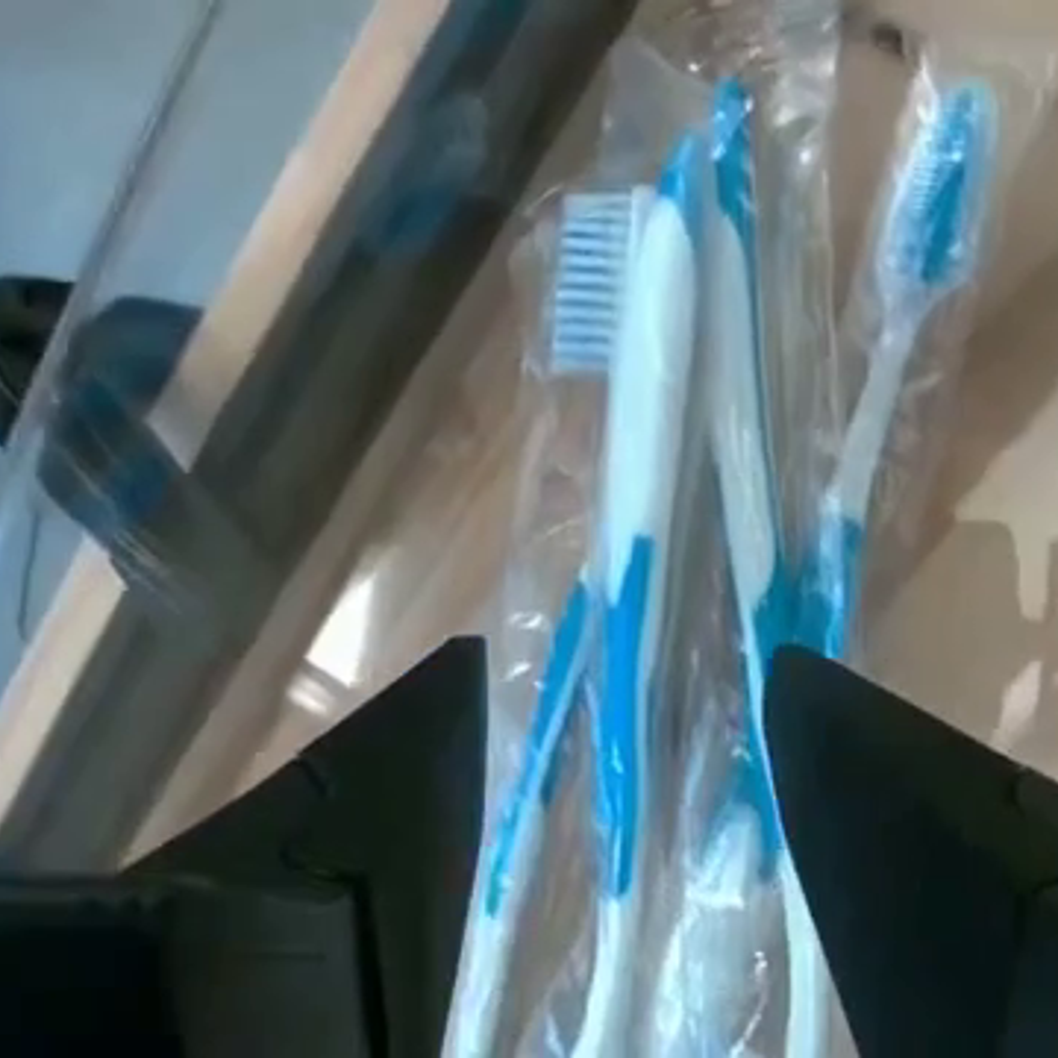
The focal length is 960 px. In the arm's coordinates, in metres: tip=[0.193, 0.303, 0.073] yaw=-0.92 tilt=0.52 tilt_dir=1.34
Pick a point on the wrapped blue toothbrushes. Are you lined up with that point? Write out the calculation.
Wrapped blue toothbrushes: at (612, 677)
Going straight down, the gripper lands at: (711, 667)
Gap right in the image: about -0.016 m
Gap up in the image: about -0.001 m
Image right, in the arm's axes = (cos(yaw), sin(yaw)) = (cos(-0.92), sin(-0.92)) = (0.606, -0.796)
Image up, in the arm's axes = (-sin(yaw), cos(yaw)) = (0.796, 0.606)
Move = gap right * image right + gap up * image up = -0.016 * (0.606, -0.796) + (-0.001) * (0.796, 0.606) = (-0.010, 0.012) m
Goal = tip + move = (0.193, 0.303) + (-0.010, 0.012) = (0.183, 0.315) m
Length of the move = sqrt((-0.010)^2 + 0.012^2) = 0.016 m
Lined up (within 0.02 m)? 0.016 < 0.02, so yes
